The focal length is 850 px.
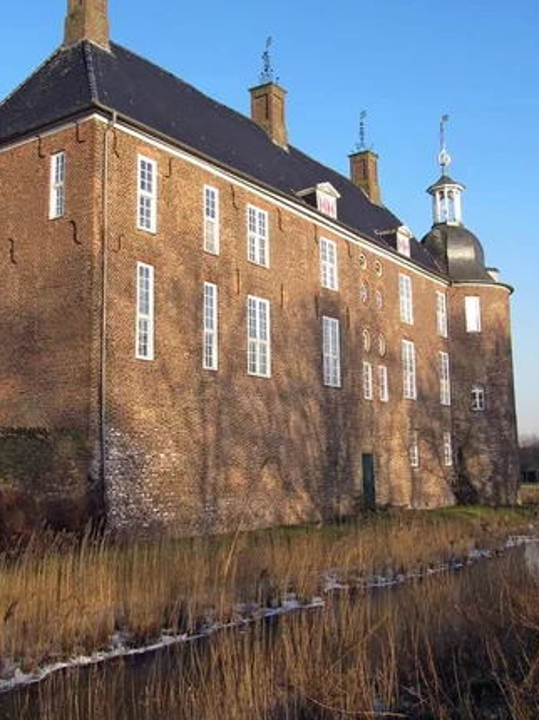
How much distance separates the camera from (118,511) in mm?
17119

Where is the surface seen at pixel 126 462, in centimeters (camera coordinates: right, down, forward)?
(-294, 211, 1752)

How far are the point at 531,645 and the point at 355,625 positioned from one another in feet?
4.56

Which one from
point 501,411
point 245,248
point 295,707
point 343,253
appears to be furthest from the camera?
point 501,411

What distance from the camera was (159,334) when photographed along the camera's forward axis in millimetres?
19013

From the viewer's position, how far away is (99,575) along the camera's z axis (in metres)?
9.20

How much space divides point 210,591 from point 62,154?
1217cm

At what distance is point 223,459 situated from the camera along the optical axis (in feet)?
67.8

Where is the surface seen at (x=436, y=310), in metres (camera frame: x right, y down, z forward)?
(6.92, -2.06, 35.53)

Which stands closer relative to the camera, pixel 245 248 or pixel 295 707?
pixel 295 707

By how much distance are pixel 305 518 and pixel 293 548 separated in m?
12.2

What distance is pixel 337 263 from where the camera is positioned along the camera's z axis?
27.4 metres

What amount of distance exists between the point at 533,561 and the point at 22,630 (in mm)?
6122

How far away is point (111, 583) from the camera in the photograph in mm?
9022

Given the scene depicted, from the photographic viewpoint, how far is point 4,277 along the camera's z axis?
1946cm

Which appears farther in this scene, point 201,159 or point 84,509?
point 201,159

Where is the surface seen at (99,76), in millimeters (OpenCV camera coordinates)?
(-4010, -6697, 19903)

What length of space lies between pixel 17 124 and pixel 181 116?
4.43 m

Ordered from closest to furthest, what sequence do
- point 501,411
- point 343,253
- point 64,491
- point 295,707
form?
1. point 295,707
2. point 64,491
3. point 343,253
4. point 501,411

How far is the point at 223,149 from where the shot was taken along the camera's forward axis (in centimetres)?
2323

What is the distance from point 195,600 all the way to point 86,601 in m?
1.34

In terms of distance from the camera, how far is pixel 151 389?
18.5 metres

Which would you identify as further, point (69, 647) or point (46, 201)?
point (46, 201)
